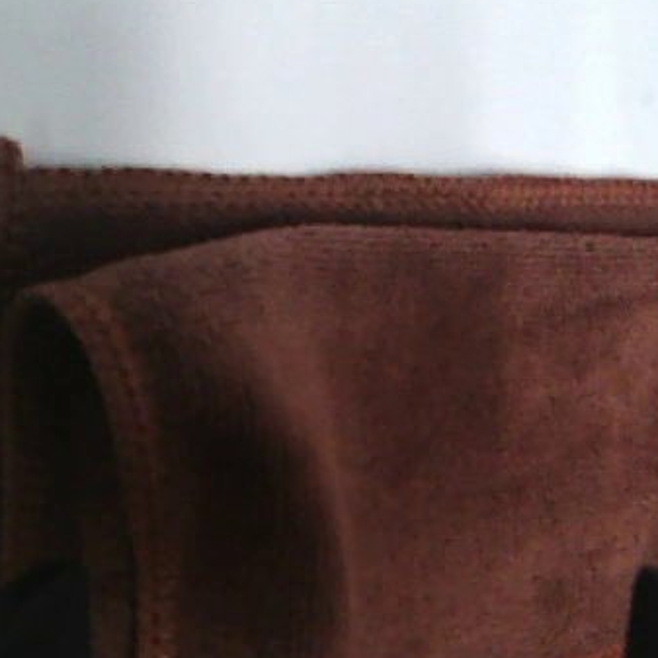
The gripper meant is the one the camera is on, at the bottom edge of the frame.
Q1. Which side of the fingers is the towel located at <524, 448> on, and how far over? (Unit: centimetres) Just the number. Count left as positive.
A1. -3.1

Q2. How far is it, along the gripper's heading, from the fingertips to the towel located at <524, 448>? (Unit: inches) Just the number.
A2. 2.5

